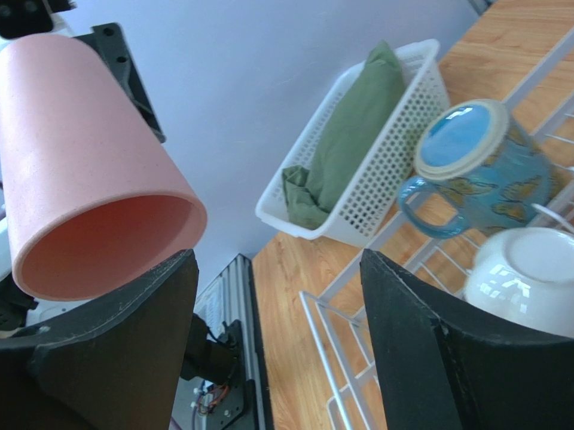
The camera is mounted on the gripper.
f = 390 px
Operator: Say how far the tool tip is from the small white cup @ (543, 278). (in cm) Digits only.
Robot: 21.1
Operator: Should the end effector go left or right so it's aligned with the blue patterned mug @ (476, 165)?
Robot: right
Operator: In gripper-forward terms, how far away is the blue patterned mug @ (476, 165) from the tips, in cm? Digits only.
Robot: 13.4
